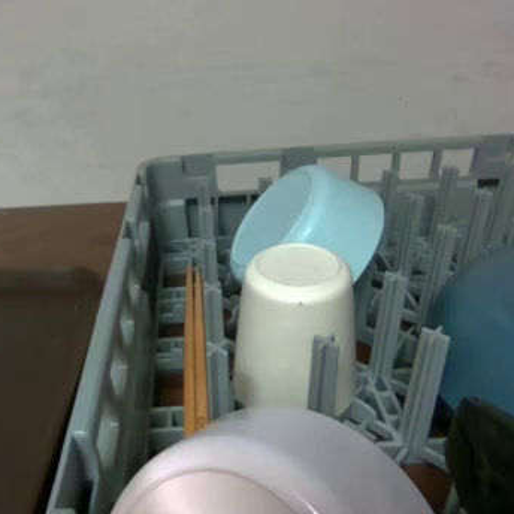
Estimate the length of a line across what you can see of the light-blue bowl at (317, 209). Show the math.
Physical span: about 10.3 cm
Edges: (240, 224), (382, 222)
Span in the image = sqrt((382 - 240)^2 + (224 - 222)^2) = 142 px
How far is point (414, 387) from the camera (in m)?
0.251
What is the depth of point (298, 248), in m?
0.273
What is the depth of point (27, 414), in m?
0.320
